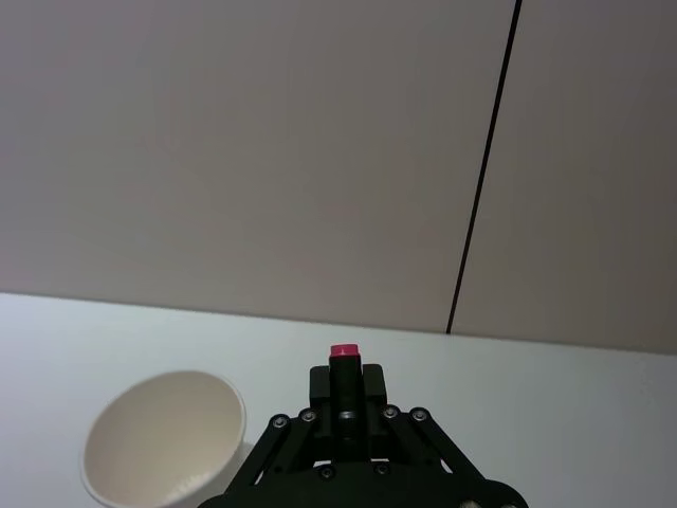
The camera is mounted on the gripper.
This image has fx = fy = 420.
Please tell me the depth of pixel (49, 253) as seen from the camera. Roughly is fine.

~18 in

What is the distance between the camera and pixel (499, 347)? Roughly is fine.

~16 in

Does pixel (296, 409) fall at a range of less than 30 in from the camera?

yes

